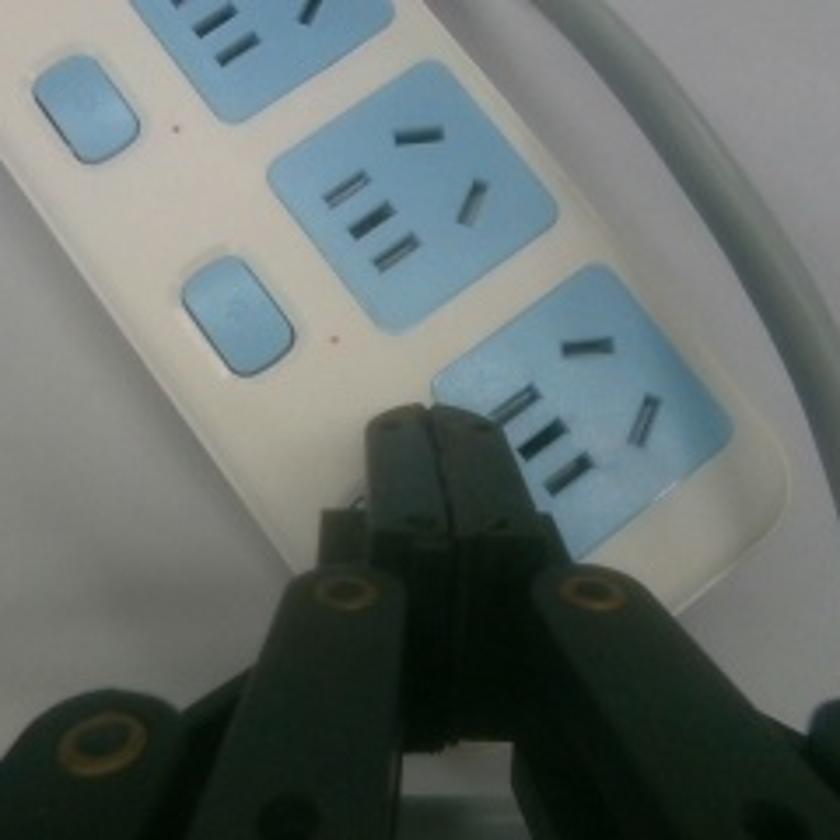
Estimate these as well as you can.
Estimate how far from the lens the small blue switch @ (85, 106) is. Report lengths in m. 0.119 m
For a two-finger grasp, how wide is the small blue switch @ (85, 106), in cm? 1.1 cm
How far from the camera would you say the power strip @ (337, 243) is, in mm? 116 mm
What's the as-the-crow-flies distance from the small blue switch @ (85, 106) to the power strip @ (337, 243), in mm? 46 mm
